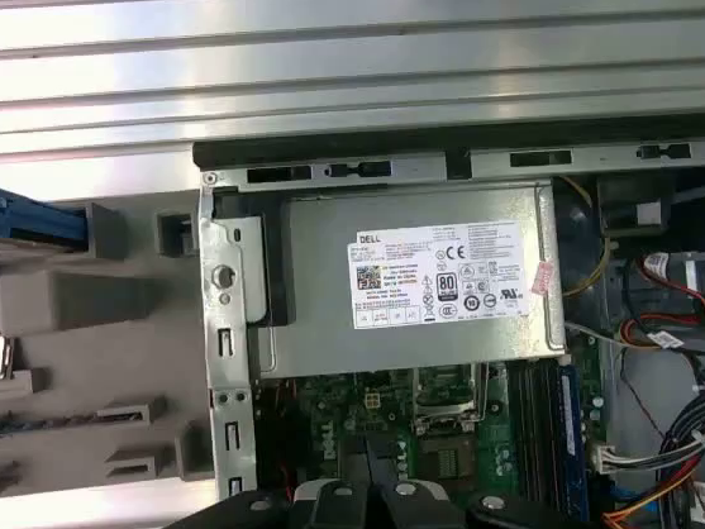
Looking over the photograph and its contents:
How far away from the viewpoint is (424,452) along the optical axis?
0.358 m

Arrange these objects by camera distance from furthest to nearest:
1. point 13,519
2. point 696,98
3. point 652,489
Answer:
point 696,98 > point 13,519 > point 652,489

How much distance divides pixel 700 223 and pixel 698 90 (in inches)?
6.86

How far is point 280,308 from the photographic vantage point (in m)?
0.209

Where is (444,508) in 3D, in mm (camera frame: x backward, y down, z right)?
(-105, 51, 19)

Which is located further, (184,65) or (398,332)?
(184,65)

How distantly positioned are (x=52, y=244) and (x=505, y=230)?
25.9 cm

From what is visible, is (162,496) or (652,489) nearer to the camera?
(652,489)

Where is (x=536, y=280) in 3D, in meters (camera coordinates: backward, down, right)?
(-0.225, 0.007, 0.081)

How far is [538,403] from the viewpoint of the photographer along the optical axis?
1.177 ft

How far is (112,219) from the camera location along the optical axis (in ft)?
1.148

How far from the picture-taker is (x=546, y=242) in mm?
226

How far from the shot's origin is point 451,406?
358 millimetres

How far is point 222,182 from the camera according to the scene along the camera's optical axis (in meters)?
0.209

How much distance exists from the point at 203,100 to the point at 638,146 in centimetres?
29.4

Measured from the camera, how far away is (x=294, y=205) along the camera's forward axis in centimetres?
21.9

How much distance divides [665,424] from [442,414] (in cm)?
17.8

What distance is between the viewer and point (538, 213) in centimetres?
22.6

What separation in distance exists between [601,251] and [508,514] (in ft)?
0.906

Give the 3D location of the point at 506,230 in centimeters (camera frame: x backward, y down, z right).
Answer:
(-22.5, -1.5, 6.8)

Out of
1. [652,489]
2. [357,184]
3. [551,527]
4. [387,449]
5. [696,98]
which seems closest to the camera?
[551,527]

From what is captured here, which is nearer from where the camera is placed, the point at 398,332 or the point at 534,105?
the point at 398,332

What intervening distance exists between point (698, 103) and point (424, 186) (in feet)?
1.028
